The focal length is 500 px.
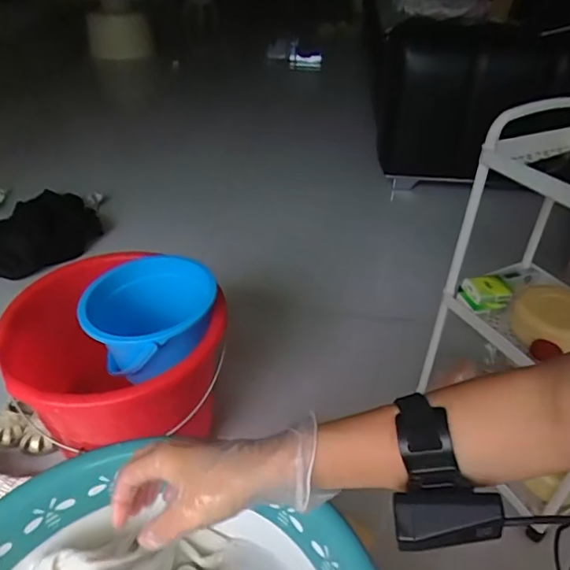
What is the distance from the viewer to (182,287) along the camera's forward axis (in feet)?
2.753

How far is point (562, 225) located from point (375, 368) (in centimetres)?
60.0

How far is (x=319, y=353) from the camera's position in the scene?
1.372 metres

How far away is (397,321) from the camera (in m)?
1.274

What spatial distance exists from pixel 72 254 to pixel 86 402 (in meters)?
0.945

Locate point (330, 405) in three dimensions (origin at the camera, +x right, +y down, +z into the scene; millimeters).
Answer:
(132, 352, 1462)

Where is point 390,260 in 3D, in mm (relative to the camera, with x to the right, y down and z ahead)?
(251, -59, 1197)

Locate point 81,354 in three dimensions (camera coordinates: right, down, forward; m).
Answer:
(-0.373, 0.128, 0.919)

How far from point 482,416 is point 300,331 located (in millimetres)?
992

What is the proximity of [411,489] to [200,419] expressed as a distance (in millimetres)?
642

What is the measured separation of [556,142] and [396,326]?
23.72 inches

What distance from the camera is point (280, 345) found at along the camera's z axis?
4.461 feet

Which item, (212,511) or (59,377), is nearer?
(212,511)

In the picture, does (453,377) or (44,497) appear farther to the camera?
(453,377)

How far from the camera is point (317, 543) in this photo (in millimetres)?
430

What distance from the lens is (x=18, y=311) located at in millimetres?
836

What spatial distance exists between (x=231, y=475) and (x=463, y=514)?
0.508ft

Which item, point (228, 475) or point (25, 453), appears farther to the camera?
point (25, 453)

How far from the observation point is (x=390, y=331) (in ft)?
4.251

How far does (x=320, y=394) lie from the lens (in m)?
1.449

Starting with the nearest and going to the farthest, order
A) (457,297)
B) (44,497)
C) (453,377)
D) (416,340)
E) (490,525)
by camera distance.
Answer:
(490,525), (44,497), (457,297), (453,377), (416,340)

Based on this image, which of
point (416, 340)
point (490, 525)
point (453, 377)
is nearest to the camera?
point (490, 525)

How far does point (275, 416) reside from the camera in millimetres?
1466
